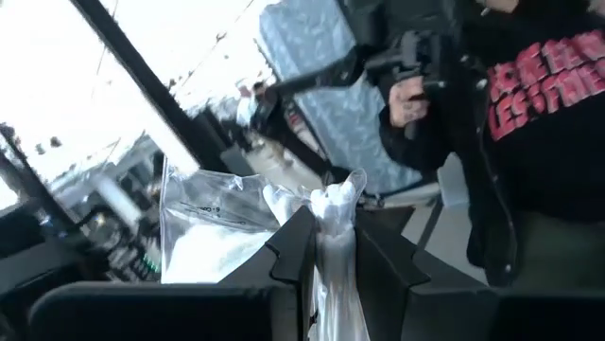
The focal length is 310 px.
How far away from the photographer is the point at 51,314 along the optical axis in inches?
1.34

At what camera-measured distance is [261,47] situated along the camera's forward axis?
2.291 meters

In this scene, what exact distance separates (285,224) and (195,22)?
323.0cm

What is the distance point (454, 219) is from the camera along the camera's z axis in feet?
6.577

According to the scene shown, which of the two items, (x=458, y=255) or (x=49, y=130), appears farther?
(x=49, y=130)

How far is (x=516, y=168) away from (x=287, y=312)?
556 millimetres

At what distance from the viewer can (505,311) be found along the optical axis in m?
0.034

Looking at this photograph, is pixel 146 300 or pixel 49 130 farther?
pixel 49 130

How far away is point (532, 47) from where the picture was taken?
16.01 inches

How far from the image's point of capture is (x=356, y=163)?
2.706 m

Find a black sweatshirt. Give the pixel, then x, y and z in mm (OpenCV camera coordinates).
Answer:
[529,113], at (321, -85, 432)

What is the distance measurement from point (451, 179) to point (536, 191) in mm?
396

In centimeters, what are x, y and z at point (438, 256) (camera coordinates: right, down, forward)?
(78.9, 49.0, 179.8)

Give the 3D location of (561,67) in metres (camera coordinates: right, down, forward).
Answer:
(0.337, -0.138, 0.398)

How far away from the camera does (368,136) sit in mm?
2527

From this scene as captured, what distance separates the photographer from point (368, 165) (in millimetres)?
2674

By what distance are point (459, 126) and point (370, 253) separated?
48.4cm

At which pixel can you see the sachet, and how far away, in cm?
(333, 241), 9.4 cm

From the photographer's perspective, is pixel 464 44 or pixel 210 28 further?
pixel 210 28
